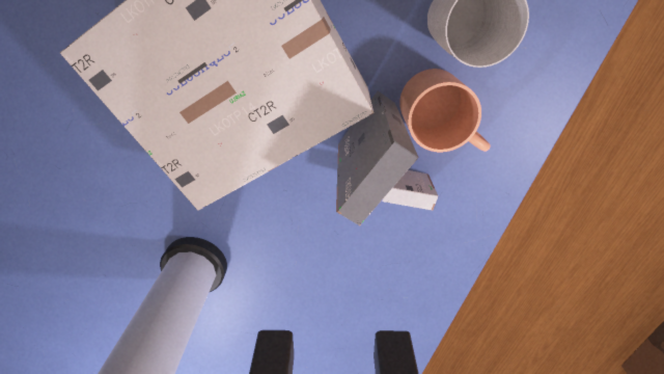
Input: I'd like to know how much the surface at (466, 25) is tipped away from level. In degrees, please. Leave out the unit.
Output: 0
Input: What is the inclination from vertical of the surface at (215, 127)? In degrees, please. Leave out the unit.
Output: 90
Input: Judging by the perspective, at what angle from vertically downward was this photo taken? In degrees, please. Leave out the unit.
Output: 28
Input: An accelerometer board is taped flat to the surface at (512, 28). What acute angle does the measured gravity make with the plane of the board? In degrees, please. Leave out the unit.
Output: 1
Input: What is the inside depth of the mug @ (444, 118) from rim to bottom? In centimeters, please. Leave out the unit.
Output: 6.4
